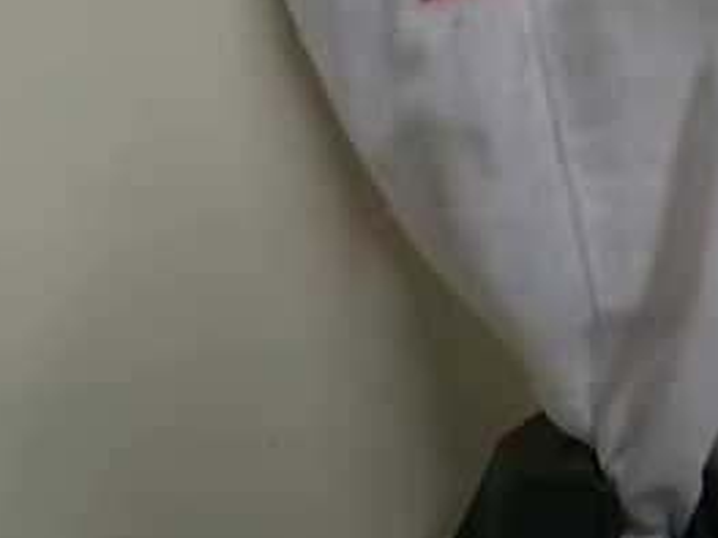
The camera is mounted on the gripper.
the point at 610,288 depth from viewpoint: 7.2 centimeters
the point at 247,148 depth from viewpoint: 9.8 centimeters
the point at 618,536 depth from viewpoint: 6.8 centimeters
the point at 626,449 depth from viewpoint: 7.0 centimeters
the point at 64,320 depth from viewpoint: 9.4 centimeters
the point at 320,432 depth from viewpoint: 9.7 centimeters
